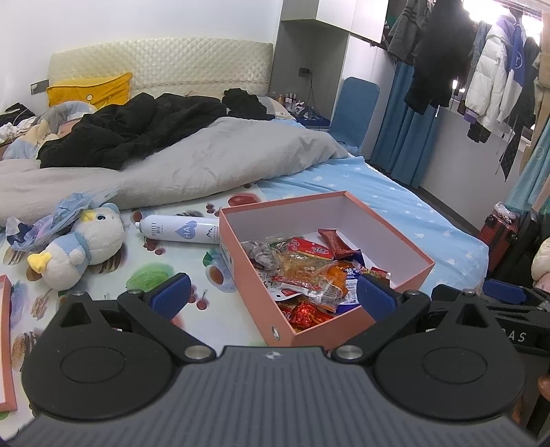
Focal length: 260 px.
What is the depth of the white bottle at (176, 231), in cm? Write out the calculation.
True size ≈ 5.7 cm
Opposite edges: (176, 241), (178, 216)
Apparent size = √((178 - 176)² + (241 - 216)²) = 25 px
Distance from the camera = focal length · true size / apparent size = 260 · 5.7 / 25 = 59.3 cm
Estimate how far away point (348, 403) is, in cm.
4.2
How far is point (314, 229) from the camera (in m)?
0.671
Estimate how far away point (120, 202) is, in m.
0.600
